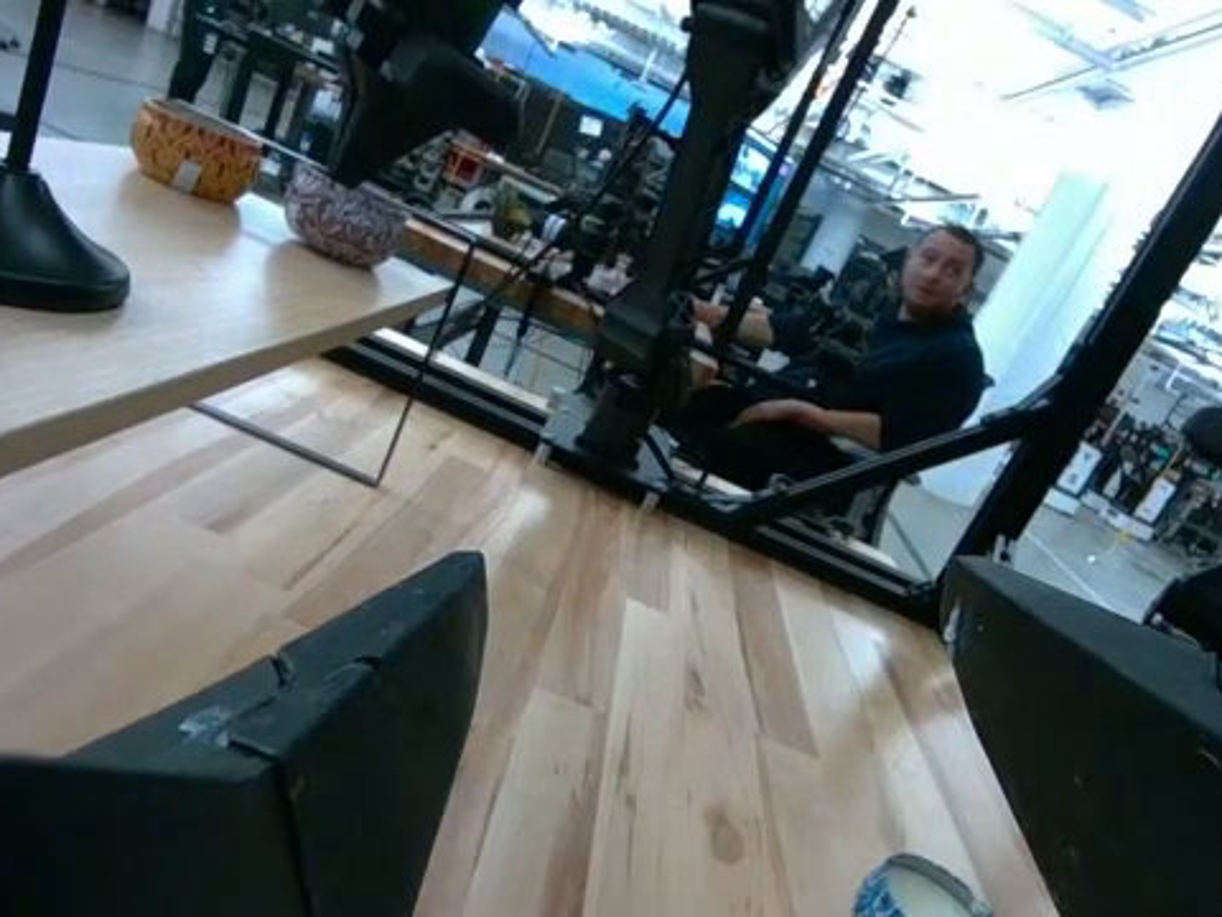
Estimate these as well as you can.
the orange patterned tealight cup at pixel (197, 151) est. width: 4 centimeters
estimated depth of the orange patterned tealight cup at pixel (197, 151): 43 centimeters
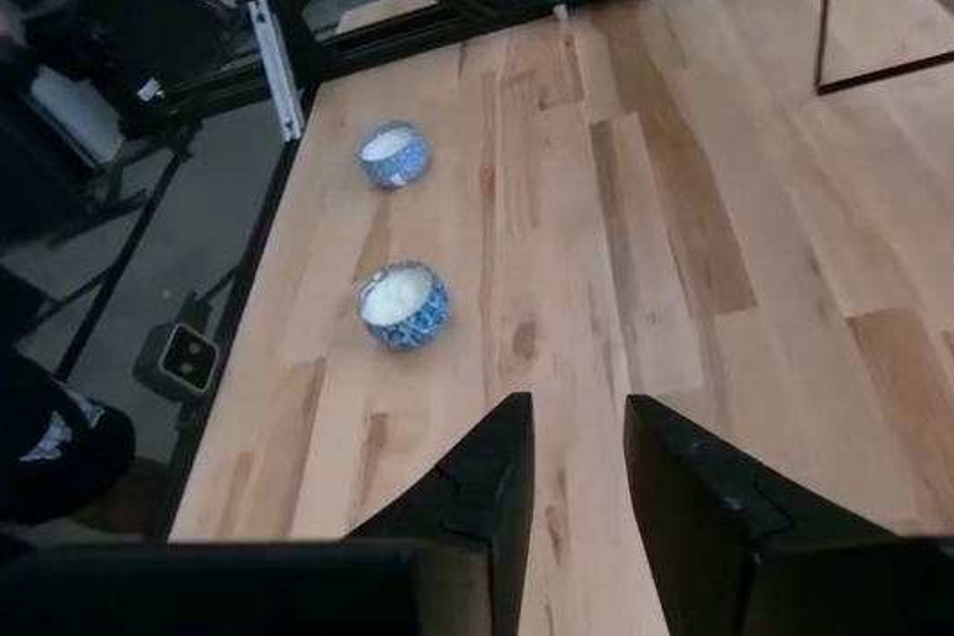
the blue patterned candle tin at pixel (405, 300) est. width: 6 centimeters
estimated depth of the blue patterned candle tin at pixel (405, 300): 40 centimeters
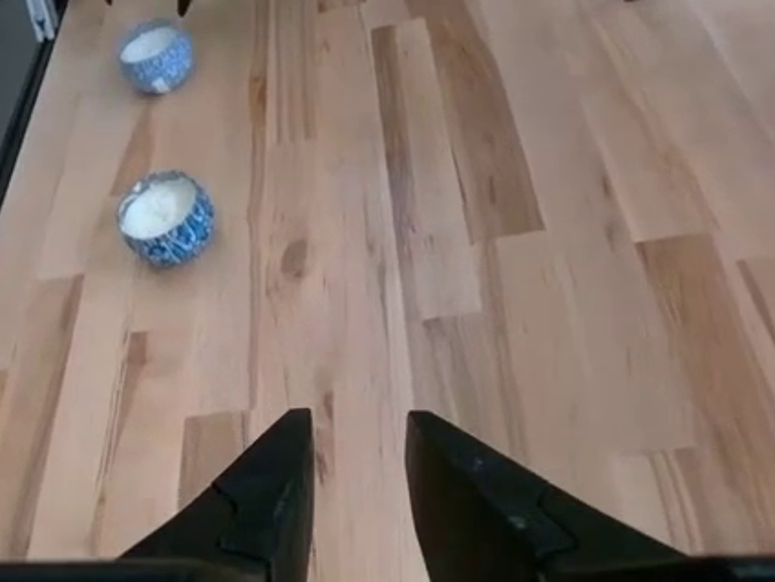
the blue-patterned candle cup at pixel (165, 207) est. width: 6 centimeters
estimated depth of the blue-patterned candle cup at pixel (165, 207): 39 centimeters
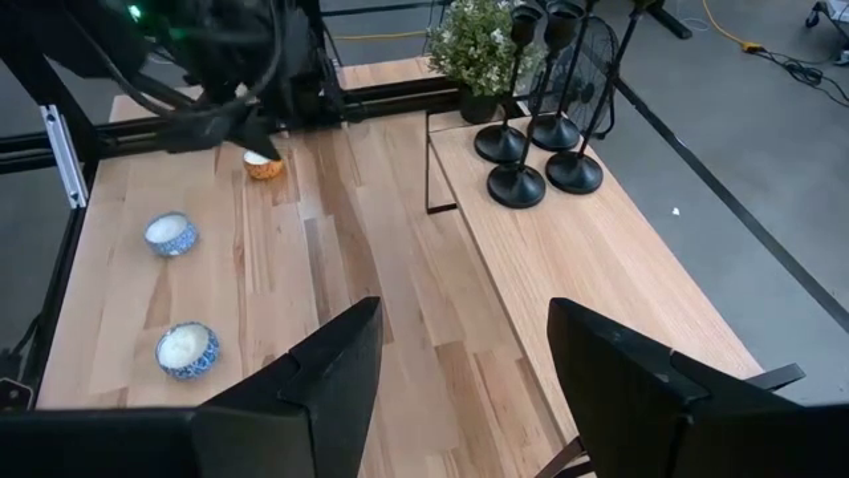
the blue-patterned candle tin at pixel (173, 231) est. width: 6 centimeters
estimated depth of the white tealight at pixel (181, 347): 49 centimeters
